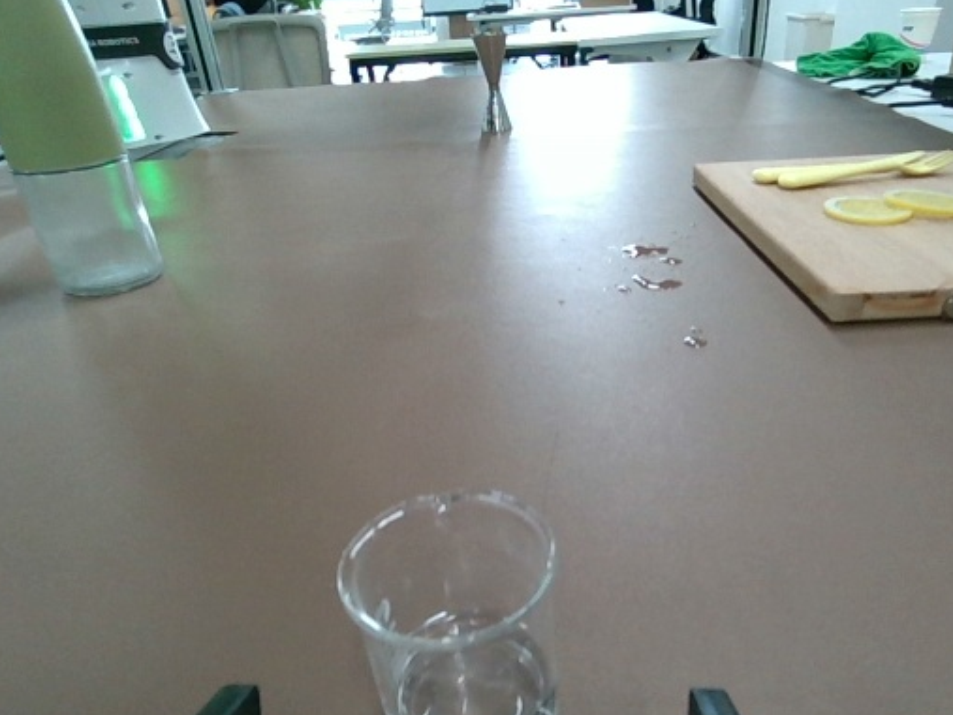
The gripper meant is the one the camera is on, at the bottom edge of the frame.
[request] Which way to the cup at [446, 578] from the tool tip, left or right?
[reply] Left.
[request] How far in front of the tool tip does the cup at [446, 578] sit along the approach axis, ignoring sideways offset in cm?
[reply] 5.4 cm.
